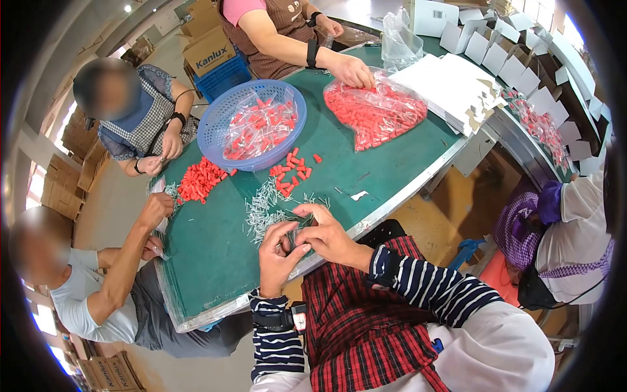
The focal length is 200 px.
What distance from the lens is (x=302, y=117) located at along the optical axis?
1.404ft

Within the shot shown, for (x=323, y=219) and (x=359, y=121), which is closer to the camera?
(x=323, y=219)

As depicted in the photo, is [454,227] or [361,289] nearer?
[361,289]

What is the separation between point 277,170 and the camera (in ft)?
1.576

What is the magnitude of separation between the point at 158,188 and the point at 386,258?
702 mm

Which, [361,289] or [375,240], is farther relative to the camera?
[375,240]

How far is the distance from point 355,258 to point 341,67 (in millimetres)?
454

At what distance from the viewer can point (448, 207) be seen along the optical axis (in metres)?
1.042

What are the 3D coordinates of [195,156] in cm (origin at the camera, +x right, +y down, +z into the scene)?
(-40.1, -10.9, 58.9)

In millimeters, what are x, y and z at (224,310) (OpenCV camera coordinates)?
(-206, 280, 366)

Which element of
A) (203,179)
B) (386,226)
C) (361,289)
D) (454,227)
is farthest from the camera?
(454,227)

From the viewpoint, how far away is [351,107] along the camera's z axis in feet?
1.607

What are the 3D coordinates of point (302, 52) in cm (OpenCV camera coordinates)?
(-3.0, -37.7, 46.1)

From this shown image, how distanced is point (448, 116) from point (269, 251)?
532 mm

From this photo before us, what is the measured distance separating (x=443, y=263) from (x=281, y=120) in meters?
1.100

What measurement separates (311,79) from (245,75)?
163.4cm

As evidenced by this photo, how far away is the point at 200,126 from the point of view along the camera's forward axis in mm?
431

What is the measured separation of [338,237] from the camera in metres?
0.329

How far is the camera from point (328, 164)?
46.6cm

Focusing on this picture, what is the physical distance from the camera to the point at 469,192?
1026 millimetres

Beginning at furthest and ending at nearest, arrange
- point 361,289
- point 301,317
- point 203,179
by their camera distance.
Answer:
point 203,179 > point 361,289 > point 301,317

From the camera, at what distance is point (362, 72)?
45.1cm

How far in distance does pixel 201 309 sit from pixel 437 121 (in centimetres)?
79.0
